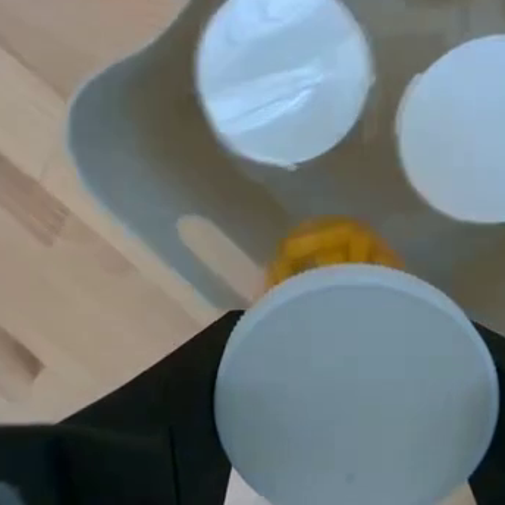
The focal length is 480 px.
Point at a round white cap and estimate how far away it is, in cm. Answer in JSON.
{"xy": [495, 121], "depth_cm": 11.3}
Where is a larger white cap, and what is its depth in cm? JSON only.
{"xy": [357, 395], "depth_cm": 7.3}
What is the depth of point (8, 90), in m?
0.22
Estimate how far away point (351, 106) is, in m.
0.12
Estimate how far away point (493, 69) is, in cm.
11.0
